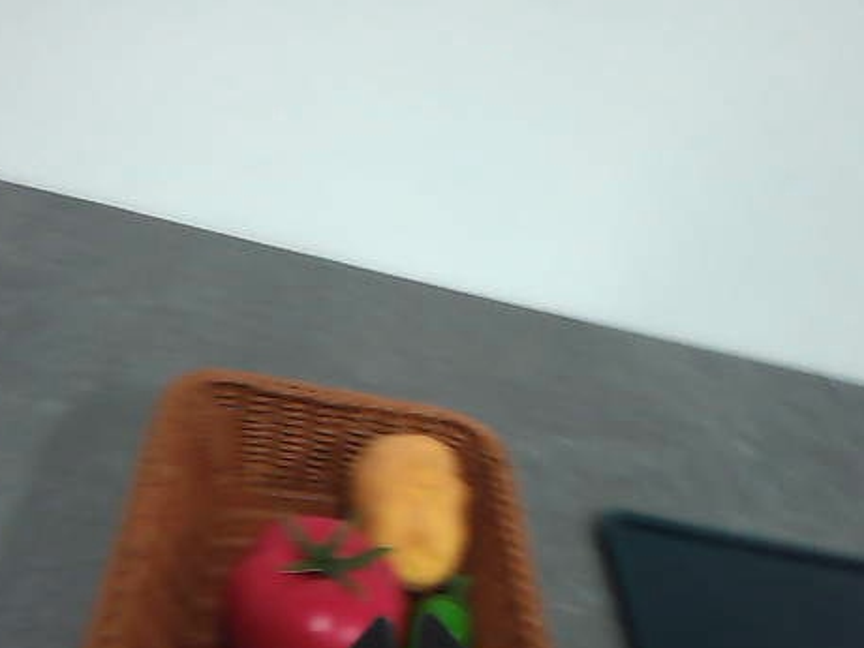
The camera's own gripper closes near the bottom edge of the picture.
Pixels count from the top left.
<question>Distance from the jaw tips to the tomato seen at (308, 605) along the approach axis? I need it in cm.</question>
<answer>20.0 cm</answer>
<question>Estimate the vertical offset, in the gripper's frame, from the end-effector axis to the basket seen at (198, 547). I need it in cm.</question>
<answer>down 13.7 cm</answer>
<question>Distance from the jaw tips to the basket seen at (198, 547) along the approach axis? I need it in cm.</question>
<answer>28.7 cm</answer>
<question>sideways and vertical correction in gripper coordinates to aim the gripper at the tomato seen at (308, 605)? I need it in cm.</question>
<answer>left 4.1 cm, down 11.7 cm</answer>
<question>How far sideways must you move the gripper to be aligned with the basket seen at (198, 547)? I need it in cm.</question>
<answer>left 10.9 cm</answer>
